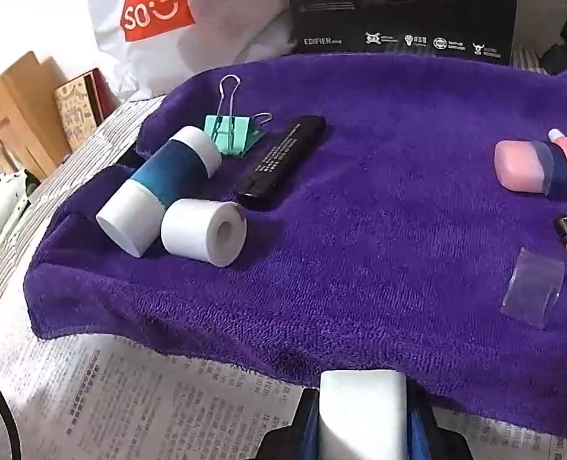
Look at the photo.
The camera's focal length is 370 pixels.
Hey, which is nearer the camera, the surface at <243, 46> or the surface at <501, 325>?
The surface at <501, 325>
From this vantage point, how far off is the surface at <183, 121> in cm?
25.5 cm
I want to know how far the surface at <233, 155> is from the camera. In cm, please.
23.2 cm
Of the surface at <222, 388> and the surface at <94, 341>, which has the smaller depth?
The surface at <222, 388>
What depth does the camera see the surface at <145, 265> at in cm?
18.9 cm
